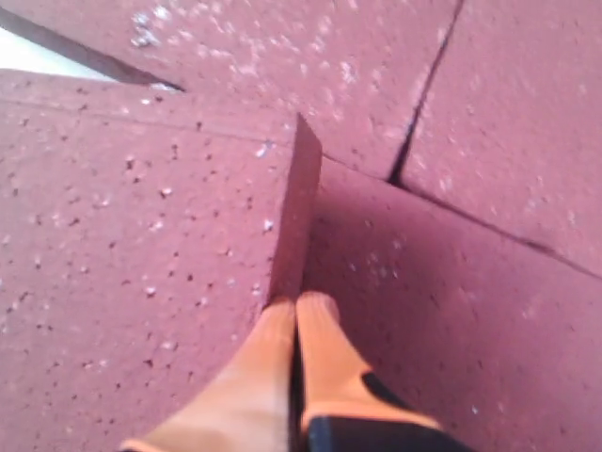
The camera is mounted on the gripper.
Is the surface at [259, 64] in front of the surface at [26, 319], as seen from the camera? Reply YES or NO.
NO
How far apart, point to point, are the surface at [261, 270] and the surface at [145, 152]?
4.2cm
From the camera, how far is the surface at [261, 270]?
11.4cm
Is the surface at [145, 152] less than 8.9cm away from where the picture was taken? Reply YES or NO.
NO
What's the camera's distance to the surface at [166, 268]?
11.7cm
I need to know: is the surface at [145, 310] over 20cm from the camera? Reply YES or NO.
NO
